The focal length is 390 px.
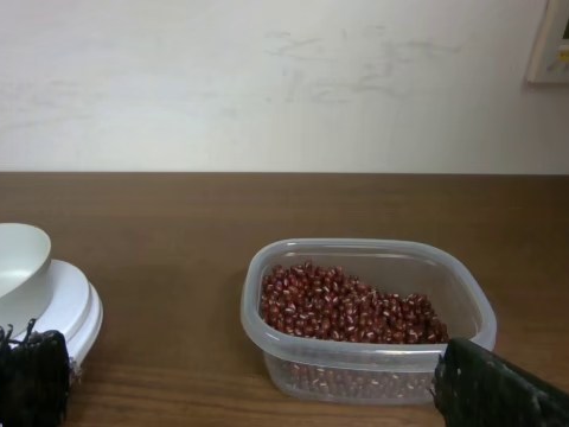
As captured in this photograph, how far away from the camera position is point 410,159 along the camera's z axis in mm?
620

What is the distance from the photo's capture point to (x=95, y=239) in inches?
17.82

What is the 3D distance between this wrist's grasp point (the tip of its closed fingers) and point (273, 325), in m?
0.168

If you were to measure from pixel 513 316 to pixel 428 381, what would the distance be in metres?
0.156

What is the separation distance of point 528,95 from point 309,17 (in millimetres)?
330

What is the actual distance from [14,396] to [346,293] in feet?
0.812

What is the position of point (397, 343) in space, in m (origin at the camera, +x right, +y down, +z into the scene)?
(0.077, 0.089, 0.267)

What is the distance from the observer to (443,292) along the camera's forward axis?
0.977ft

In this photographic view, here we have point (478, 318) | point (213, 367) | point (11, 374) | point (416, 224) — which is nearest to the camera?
point (11, 374)

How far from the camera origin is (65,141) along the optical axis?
2.006ft

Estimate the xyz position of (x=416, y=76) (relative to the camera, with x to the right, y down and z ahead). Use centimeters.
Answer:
(18.7, -19.4, 55.8)

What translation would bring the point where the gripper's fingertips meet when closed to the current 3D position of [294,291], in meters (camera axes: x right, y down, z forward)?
(0.014, 0.023, 0.193)

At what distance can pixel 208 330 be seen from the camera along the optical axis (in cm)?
32.9

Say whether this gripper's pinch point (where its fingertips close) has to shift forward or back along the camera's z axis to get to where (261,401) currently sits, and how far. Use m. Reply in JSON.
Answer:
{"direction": "forward", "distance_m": 0.177}

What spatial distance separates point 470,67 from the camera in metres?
0.550

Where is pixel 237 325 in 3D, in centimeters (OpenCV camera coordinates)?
(-4.1, 9.8, 33.5)

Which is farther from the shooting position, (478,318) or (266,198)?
(266,198)

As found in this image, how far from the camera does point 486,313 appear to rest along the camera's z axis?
249 mm

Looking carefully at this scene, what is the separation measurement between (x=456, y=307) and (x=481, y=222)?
0.837ft

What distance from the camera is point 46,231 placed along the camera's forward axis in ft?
1.525

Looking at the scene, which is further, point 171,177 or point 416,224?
point 171,177

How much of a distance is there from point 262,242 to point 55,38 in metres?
0.432

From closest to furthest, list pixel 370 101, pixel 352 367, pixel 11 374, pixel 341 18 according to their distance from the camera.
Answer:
pixel 11 374 → pixel 352 367 → pixel 341 18 → pixel 370 101

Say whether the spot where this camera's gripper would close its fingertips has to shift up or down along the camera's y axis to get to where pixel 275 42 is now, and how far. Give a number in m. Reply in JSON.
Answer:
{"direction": "up", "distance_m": 0.274}

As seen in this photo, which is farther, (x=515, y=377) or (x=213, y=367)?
(x=213, y=367)

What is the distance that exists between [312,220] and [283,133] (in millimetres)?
173

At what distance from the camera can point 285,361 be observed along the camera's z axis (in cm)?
24.5
